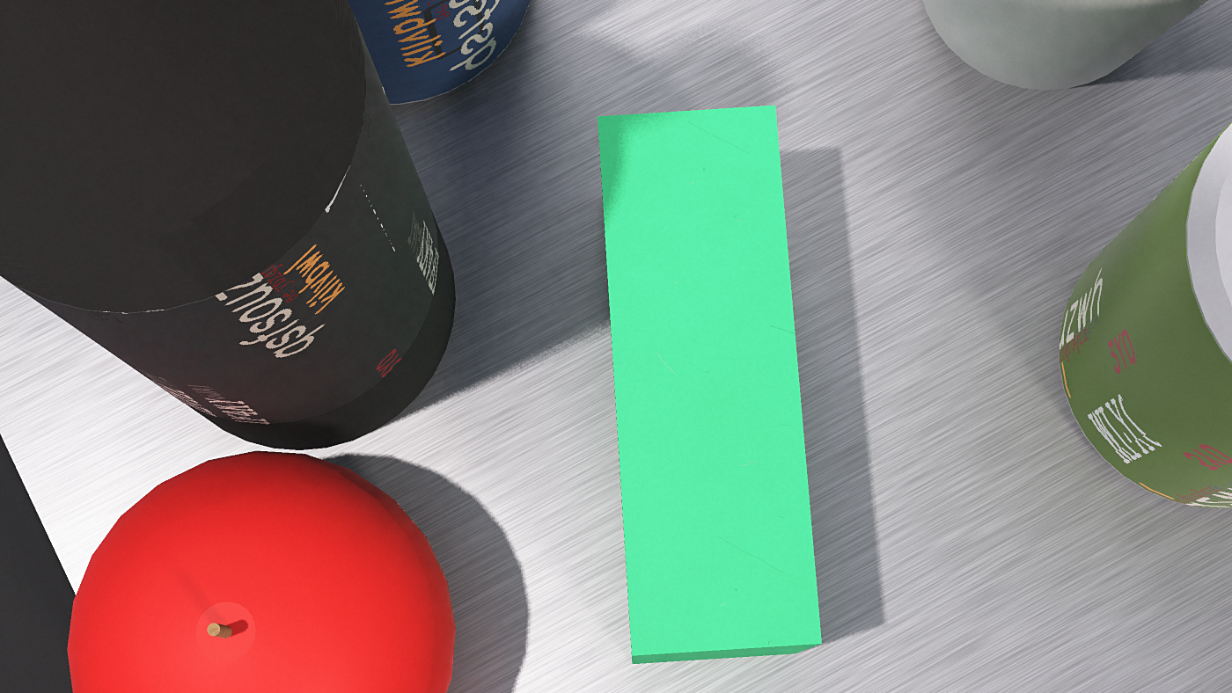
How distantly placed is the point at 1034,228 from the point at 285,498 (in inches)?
7.90

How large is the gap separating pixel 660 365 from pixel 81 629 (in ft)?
0.433

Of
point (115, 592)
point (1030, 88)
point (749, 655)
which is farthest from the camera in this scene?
point (1030, 88)

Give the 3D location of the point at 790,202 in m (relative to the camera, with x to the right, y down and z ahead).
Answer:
(0.044, -0.036, 0.442)

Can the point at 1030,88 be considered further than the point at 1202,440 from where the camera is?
Yes

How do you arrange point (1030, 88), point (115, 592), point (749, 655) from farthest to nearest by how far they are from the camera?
point (1030, 88)
point (749, 655)
point (115, 592)

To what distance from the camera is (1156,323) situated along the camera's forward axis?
1.154ft

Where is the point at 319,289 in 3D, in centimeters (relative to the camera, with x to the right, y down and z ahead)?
(-5.3, -1.0, 31.2)

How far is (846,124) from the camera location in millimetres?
446

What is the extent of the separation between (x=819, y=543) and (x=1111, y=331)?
8.8 centimetres

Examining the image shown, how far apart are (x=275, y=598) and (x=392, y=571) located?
0.026 meters

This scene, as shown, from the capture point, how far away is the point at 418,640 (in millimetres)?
363

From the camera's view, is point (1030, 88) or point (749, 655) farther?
point (1030, 88)

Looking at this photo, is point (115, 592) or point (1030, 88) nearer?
point (115, 592)

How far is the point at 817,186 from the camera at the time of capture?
44.3 cm

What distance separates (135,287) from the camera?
26.9 centimetres

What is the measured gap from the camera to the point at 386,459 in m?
0.430

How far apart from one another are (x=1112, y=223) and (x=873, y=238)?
60 mm

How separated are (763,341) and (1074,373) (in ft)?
0.291

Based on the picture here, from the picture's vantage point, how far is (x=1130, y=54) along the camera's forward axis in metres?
0.424

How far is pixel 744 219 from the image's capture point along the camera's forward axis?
0.379 metres

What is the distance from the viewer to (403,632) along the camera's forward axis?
359mm

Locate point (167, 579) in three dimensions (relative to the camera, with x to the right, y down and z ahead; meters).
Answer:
(-0.090, 0.047, 0.350)
